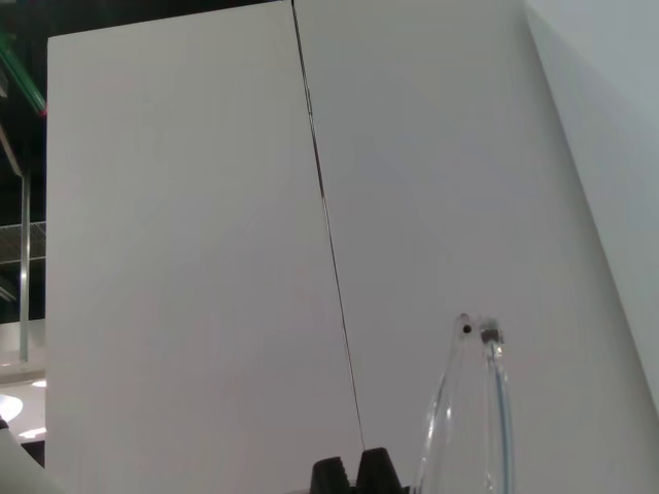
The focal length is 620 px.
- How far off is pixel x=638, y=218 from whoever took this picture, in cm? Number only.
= 78.7
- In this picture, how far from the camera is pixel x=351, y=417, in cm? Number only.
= 79.2
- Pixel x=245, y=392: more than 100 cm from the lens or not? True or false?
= False.
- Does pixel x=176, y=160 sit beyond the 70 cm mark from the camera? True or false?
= True.
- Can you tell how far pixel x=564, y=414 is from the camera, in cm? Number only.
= 79.9
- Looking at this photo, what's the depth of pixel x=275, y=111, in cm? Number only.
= 95.0
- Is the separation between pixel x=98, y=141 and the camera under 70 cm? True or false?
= False.
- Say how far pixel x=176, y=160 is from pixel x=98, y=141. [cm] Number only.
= 12.0
